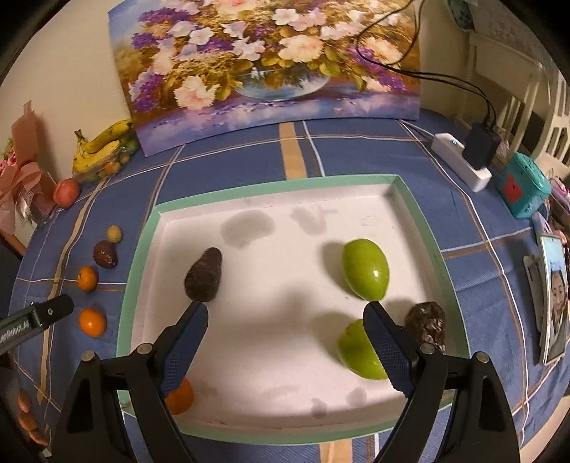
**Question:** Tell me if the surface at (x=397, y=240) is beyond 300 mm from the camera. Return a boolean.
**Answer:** False

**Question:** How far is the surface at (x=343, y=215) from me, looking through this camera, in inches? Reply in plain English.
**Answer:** In camera coordinates, the surface at (x=343, y=215) has a depth of 8.8 in.

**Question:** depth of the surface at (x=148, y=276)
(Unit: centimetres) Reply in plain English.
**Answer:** The z-distance from the camera to the surface at (x=148, y=276) is 20.4 cm.

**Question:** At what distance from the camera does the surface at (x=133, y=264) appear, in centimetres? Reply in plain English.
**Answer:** In this image, the depth of the surface at (x=133, y=264) is roughly 18.6 cm.

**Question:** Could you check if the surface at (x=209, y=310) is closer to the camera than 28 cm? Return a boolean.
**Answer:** True

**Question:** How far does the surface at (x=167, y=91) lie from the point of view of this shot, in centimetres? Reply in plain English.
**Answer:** The estimated depth of the surface at (x=167, y=91) from the camera is 28.6 cm.

